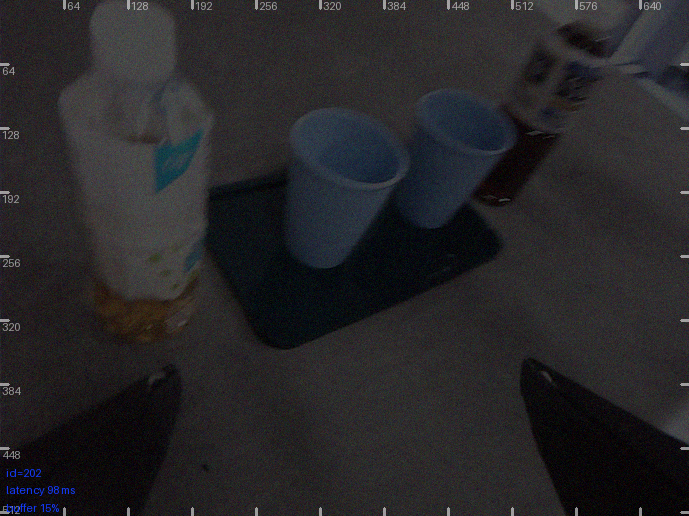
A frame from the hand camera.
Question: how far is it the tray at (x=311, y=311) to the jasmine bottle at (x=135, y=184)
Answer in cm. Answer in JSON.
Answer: {"estimate_cm": 19.0}

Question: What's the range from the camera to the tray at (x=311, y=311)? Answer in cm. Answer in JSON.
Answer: {"estimate_cm": 38.0}

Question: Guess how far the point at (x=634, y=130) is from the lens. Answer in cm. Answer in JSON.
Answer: {"estimate_cm": 75.1}

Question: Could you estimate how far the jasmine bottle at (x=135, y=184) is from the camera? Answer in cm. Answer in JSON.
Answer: {"estimate_cm": 21.7}

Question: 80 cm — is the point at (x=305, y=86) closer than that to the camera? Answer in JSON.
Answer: {"estimate": true}

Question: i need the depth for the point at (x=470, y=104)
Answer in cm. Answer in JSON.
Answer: {"estimate_cm": 44.6}

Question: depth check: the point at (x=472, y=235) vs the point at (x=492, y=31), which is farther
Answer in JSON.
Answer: {"estimate": "point at (x=492, y=31)"}

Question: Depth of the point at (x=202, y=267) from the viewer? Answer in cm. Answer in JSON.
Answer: {"estimate_cm": 38.2}

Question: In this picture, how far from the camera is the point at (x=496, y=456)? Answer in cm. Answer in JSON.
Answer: {"estimate_cm": 35.2}

